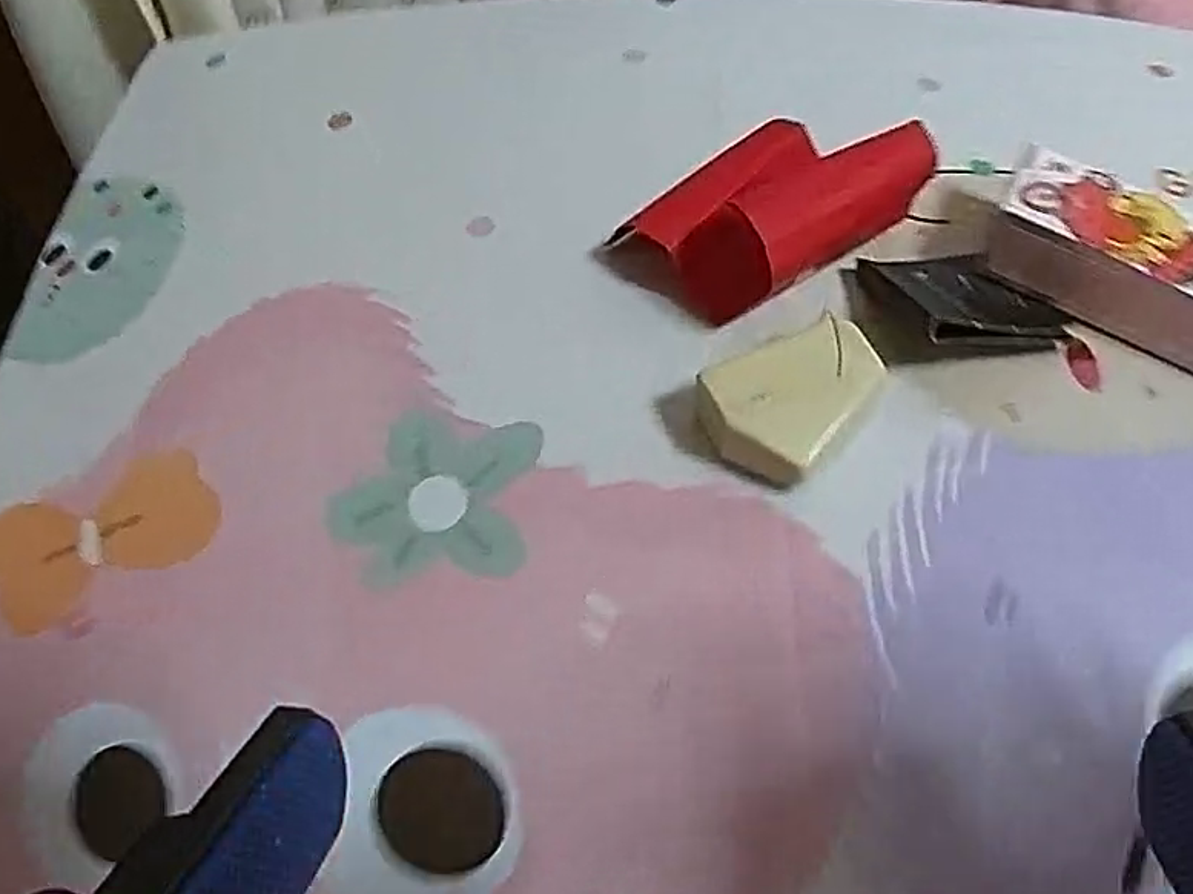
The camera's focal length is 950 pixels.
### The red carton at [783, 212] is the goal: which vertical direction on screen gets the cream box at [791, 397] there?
Up.

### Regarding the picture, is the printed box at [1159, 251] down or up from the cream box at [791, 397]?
Up.

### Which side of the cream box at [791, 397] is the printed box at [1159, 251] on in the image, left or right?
Right.

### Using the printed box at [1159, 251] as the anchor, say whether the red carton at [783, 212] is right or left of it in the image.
Left.

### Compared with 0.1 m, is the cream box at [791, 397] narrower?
Yes.

